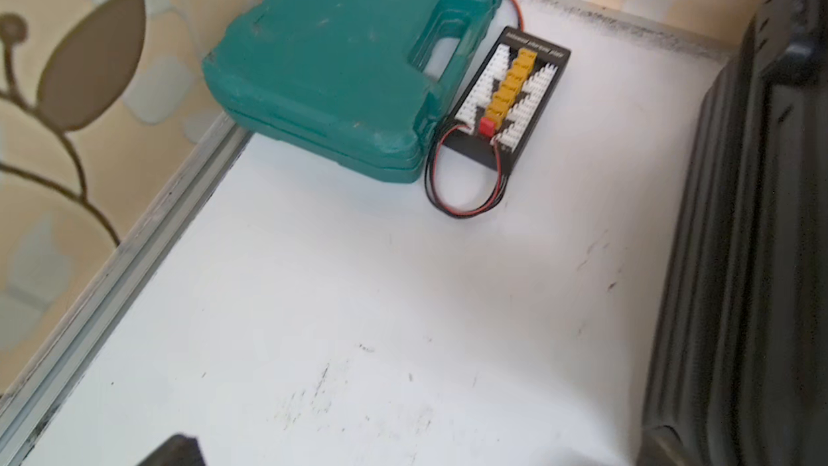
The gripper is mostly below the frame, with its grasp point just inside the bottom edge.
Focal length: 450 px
<question>What distance is the suitcase @ (314, 67) from the robot's fingertips, in cm? Round it. Use a full sentence.</question>
<answer>From the fingertips, the distance to the suitcase @ (314, 67) comes to 30 cm.</answer>
<question>Does the small black-framed connector board @ (513, 86) appear on the right-hand side relative to the gripper?</question>
<answer>yes</answer>
<question>Robot, how far forward along the approach axis is the small black-framed connector board @ (513, 86) from your fingertips, in cm? Round it. Use a full sentence.</question>
<answer>Depth-wise, along the approach, the small black-framed connector board @ (513, 86) lies in front of the fingers by 32 cm.</answer>
